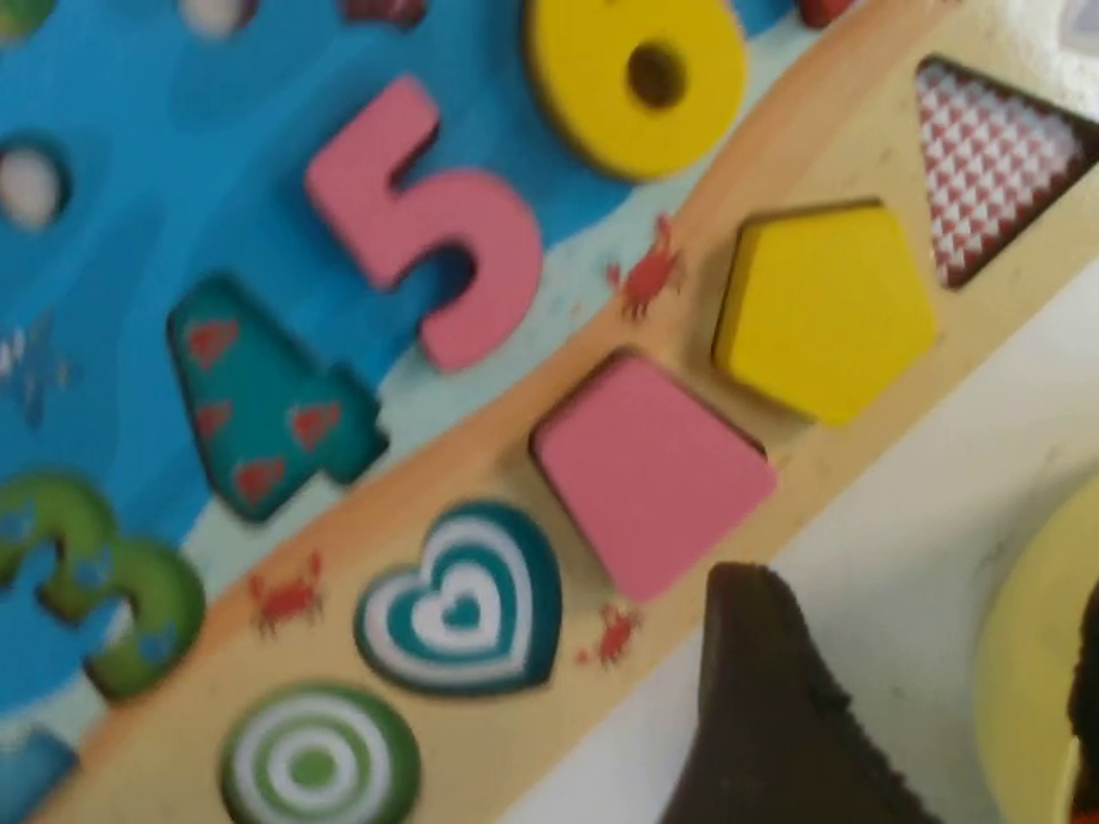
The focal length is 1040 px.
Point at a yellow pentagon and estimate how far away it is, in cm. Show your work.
Pixel: (825, 309)
Opposite edges: (804, 416), (859, 201)
Apparent span = sqrt((859 - 804)^2 + (416 - 201)^2) = 222 px
True span ≈ 3.6 cm
Distance = focal length * true span / apparent span = 1040 * 3.6 / 222 = 16.9 cm
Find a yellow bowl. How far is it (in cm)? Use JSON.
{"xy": [1031, 687], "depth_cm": 16.9}
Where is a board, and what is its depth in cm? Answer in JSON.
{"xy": [208, 121], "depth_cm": 15.9}
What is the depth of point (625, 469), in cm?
17.0
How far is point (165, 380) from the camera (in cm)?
16.7
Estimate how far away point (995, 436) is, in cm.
18.7
